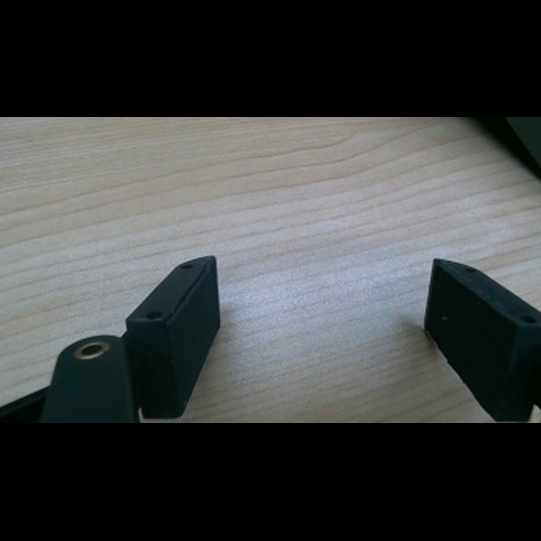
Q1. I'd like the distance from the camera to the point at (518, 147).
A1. Approx. 14.3 centimetres

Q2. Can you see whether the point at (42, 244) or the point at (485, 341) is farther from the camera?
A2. The point at (42, 244)

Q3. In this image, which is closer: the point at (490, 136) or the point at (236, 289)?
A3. The point at (236, 289)

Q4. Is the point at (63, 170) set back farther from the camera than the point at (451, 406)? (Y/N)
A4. Y

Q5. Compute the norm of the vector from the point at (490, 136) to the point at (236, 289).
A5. Approx. 13.5 centimetres

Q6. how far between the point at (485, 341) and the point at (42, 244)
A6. Approx. 14.1 centimetres

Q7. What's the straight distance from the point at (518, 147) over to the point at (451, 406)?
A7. Approx. 12.1 centimetres

